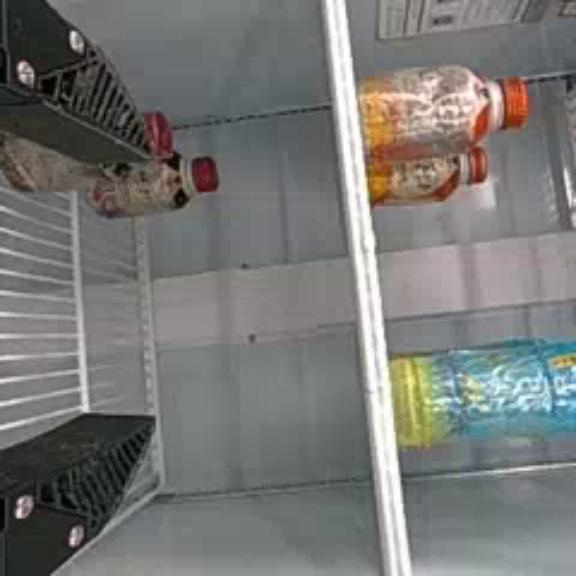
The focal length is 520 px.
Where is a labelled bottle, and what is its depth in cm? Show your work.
Location: (433, 109)
Edge pixels: (440, 67), (450, 155)
Span in the image = sqrt((450 - 440)^2 + (155 - 67)^2) = 89 px
Actual span ≈ 6.4 cm
Distance from the camera = focal length * actual span / span in the image = 520 * 6.4 / 89 = 37.4 cm
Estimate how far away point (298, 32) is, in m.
0.495
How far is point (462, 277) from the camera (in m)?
0.644
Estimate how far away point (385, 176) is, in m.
0.509
